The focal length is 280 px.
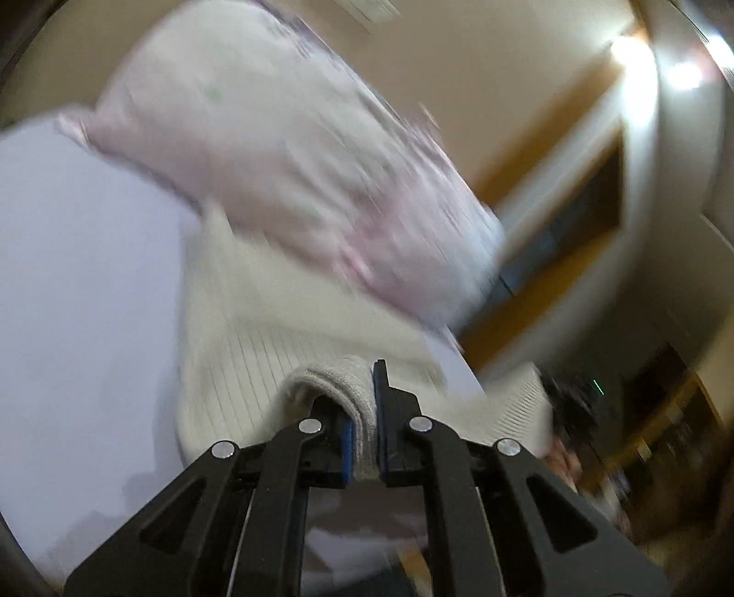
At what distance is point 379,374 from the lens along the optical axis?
10.6cm

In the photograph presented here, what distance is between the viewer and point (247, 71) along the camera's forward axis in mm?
254

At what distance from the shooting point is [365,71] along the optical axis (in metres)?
0.423

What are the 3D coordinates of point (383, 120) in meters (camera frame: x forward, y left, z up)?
(0.427, -0.031, 0.318)

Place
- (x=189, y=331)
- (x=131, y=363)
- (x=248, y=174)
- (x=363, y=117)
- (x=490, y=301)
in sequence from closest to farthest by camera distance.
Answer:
(x=131, y=363)
(x=189, y=331)
(x=248, y=174)
(x=363, y=117)
(x=490, y=301)

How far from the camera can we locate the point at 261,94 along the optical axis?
0.282 metres

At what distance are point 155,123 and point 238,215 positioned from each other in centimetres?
18.4

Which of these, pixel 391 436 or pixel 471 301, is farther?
pixel 471 301

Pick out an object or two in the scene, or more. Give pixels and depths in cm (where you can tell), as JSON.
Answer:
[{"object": "lilac bed sheet", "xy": [82, 285]}, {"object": "cream ribbed knit sweater", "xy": [257, 339], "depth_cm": 25.8}]

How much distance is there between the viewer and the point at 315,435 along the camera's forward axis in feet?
0.249

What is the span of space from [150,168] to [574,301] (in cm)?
227.4

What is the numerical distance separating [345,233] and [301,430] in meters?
0.445

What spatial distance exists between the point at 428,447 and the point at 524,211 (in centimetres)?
103.6

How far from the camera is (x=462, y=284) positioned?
2.195 ft

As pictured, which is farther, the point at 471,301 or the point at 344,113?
the point at 471,301

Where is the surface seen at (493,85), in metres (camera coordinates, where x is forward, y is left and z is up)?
(0.527, -0.336, 0.568)

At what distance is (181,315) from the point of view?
19.7 centimetres

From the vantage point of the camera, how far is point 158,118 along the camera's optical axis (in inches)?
8.52
